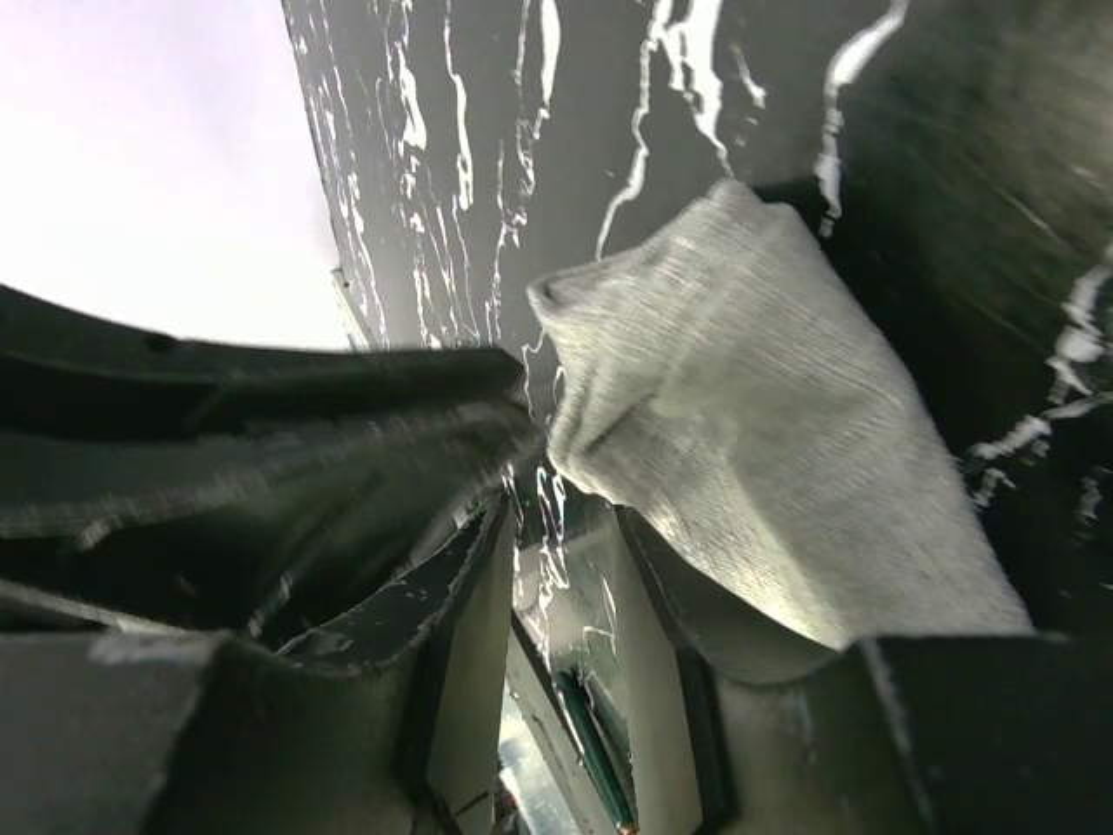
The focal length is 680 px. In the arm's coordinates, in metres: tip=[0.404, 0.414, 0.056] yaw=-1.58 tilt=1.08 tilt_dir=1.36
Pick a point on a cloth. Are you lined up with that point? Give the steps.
Cloth: pixel (739, 407)
Spot straight below the gripper: (714, 449)
Error right in the picture ≈ 0.030 m
Error up in the picture ≈ 0.043 m
Picture right, in the arm's axes = (cos(yaw), sin(yaw)) = (cos(-1.58), sin(-1.58)) = (-0.009, -1.000)
Picture up, in the arm's axes = (-sin(yaw), cos(yaw)) = (1.000, -0.009)
Move = error right * picture right + error up * picture up = 0.030 * (-0.009, -1.000) + 0.043 * (1.000, -0.009) = (0.043, -0.030) m
Goal = tip + move = (0.404, 0.414) + (0.043, -0.030) = (0.447, 0.384) m
Distance to move = sqrt(0.043^2 + (-0.030)^2) = 0.052 m
Lined up (within 0.02 m)? 0.052 >= 0.02, so no
